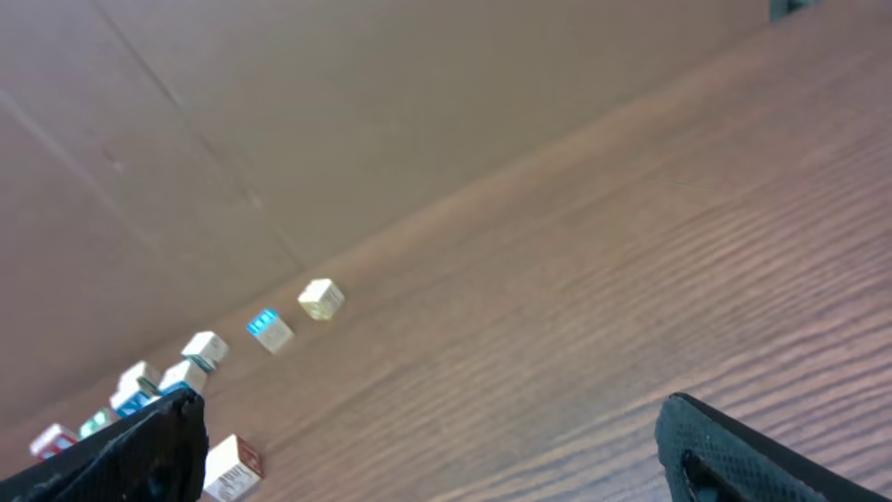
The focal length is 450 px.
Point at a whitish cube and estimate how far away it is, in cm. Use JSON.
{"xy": [205, 350], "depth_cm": 49.8}
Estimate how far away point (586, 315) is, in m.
0.325
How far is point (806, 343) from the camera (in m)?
0.242
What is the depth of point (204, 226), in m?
0.554
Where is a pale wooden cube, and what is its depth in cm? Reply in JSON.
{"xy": [321, 299], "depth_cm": 46.5}
